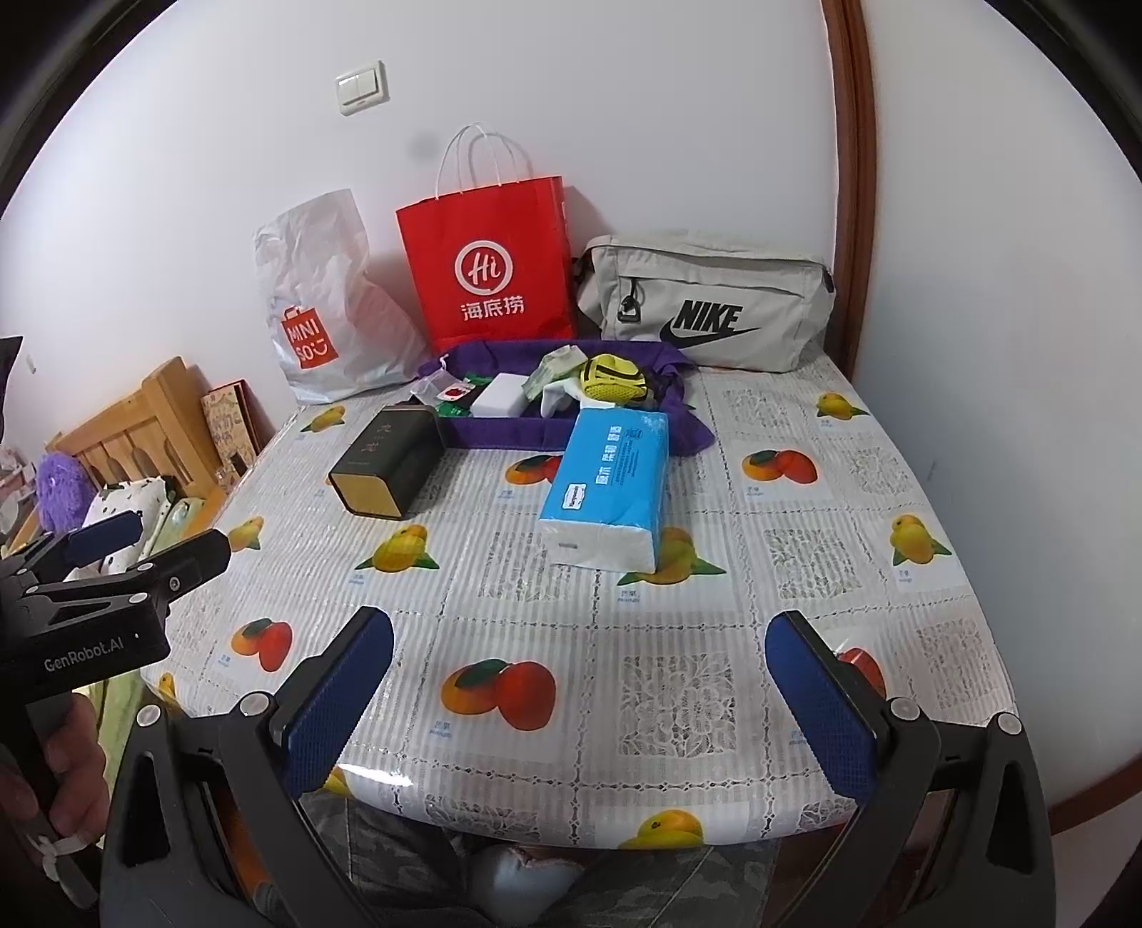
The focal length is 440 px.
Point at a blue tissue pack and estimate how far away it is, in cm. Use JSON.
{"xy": [600, 517], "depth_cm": 32.6}
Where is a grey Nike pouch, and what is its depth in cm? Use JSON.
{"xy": [735, 304], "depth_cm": 53.2}
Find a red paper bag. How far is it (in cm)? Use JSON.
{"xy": [489, 253], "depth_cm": 54.9}
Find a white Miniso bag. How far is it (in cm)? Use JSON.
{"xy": [342, 340], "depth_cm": 54.6}
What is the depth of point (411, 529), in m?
0.415
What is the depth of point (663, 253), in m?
0.528
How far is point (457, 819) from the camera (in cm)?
21.9
